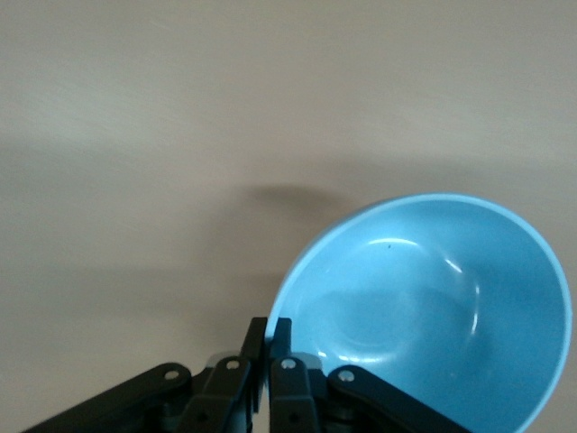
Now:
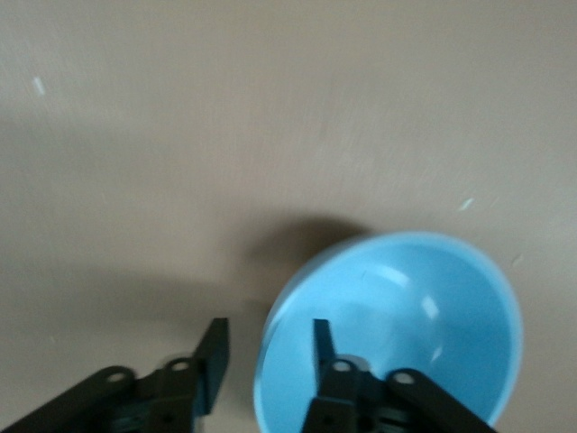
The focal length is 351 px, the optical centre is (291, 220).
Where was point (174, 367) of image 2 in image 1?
on the gripper
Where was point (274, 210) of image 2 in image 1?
out of view
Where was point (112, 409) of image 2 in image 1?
on the gripper
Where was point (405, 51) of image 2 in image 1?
out of view
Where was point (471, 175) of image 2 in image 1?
out of view
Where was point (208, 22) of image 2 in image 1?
[565, 195]
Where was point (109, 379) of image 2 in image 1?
on the gripper
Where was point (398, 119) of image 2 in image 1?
out of view
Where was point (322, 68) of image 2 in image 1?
out of view
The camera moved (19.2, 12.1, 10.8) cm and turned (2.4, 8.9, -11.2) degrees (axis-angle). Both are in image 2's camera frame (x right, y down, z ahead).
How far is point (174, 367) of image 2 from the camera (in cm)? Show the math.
Same point in image 1: it moves with the camera, so can't triangulate
Estimated depth ≈ 11.8 cm
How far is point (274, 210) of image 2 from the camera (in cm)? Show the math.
Same point in image 1: out of view, so can't triangulate
Estimated depth ≈ 18.7 cm
